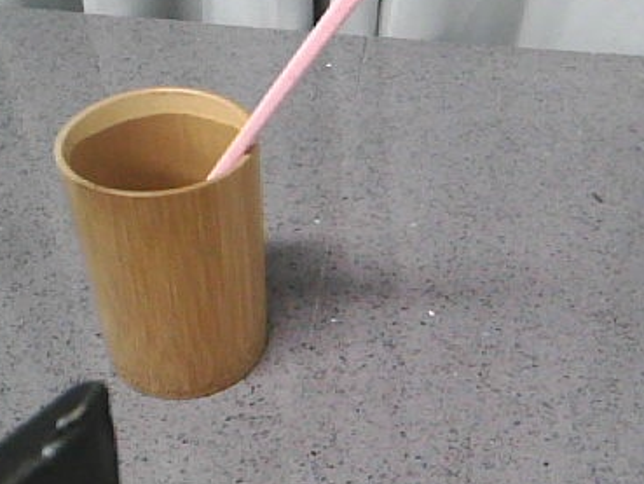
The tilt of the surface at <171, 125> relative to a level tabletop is 84°.
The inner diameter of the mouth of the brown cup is 7.4 centimeters.
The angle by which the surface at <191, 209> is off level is 87°.
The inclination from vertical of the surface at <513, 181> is 90°.
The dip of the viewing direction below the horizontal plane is 42°.
